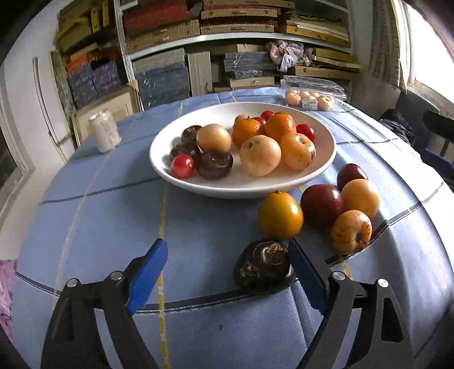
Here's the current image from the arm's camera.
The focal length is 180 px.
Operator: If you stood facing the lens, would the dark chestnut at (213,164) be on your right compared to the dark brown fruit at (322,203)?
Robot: yes
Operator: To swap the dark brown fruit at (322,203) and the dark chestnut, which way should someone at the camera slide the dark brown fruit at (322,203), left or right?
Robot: left
